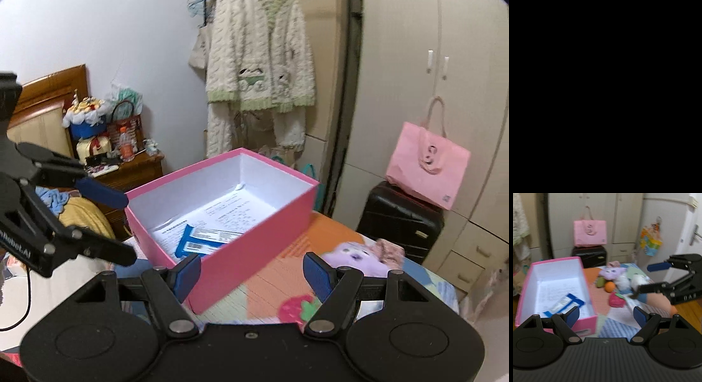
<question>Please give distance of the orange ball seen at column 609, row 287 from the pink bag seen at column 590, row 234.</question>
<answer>28.7 inches</answer>
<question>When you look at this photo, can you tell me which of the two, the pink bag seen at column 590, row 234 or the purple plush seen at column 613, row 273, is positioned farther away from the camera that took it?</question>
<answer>the pink bag</answer>
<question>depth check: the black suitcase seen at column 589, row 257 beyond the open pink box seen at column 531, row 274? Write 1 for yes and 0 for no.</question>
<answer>1</answer>
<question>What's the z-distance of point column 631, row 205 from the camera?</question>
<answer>37.0 inches</answer>
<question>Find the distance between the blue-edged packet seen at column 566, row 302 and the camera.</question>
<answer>14.1 inches</answer>
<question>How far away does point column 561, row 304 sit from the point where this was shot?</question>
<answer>13.6 inches</answer>
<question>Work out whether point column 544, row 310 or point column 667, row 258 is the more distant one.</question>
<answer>point column 667, row 258</answer>
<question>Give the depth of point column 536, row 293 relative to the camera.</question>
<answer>14.5 inches</answer>
